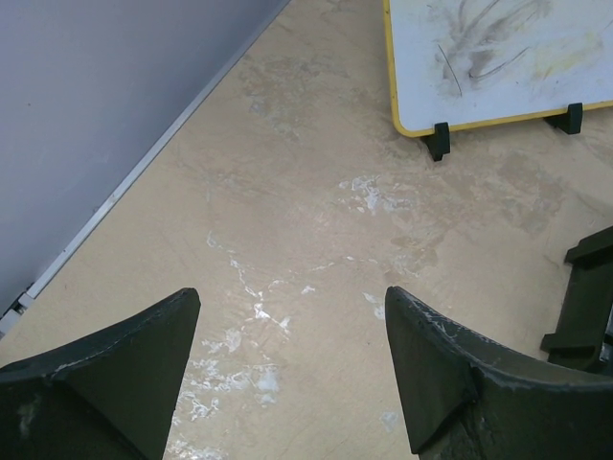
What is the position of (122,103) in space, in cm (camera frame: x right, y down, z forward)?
(-19.4, -13.4, 37.9)

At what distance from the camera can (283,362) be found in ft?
1.10

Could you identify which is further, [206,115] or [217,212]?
[206,115]

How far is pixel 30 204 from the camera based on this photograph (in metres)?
0.35

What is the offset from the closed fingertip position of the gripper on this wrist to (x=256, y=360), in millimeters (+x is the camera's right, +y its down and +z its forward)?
(-42, 90, 188)

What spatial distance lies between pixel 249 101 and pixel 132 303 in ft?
0.82

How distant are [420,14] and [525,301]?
0.956 ft

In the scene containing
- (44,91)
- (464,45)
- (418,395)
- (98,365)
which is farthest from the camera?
(464,45)

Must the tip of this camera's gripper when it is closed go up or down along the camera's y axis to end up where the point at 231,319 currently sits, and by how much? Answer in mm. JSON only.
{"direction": "down", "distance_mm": 56}

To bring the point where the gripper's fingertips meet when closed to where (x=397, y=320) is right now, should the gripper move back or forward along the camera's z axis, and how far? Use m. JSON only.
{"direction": "back", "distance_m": 0.020}

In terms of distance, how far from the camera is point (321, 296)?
35.4 centimetres

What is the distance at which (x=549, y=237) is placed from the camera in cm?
37.3

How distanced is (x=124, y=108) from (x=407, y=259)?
328mm

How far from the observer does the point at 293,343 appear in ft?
1.12

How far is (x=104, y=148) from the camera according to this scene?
38.9 centimetres

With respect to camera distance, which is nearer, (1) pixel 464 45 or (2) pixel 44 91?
(2) pixel 44 91

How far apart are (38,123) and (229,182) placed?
17.1 cm

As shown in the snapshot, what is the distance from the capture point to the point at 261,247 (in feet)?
1.21

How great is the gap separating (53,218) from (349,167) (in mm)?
311

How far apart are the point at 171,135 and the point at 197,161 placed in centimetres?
5.4

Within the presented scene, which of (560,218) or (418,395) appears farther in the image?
(560,218)

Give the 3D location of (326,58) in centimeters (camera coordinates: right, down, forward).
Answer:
(1.8, -20.9, 44.4)

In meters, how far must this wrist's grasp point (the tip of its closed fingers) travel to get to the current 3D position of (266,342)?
0.21

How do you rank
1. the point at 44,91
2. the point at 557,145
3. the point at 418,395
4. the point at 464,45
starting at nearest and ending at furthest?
the point at 418,395, the point at 44,91, the point at 464,45, the point at 557,145

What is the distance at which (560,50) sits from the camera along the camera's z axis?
0.37 m

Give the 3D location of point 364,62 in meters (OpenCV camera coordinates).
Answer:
(0.063, -0.203, 0.442)

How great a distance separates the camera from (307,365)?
0.33 m
